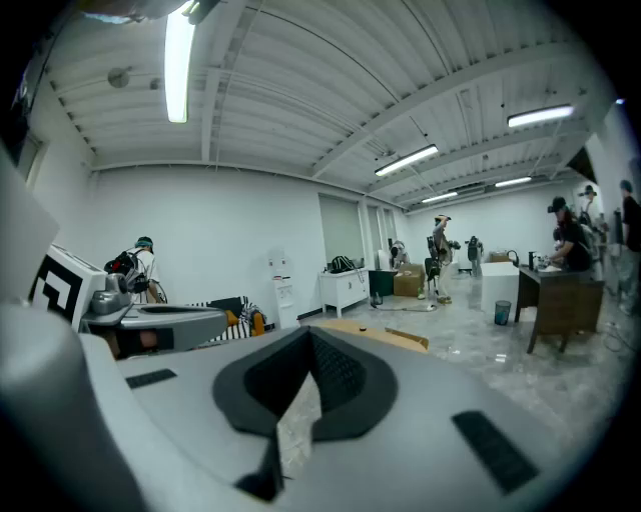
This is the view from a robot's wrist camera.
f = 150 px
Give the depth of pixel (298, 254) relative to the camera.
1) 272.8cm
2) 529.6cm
1) 272.8cm
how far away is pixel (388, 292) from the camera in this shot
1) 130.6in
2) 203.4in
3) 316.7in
1) 130.6in
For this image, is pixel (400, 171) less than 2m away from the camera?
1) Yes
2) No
2) No
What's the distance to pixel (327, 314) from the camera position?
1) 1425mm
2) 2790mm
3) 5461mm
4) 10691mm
2) 2790mm
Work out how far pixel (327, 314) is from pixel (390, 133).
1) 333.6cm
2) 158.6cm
1) 333.6cm
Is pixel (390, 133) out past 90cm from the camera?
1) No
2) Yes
2) Yes
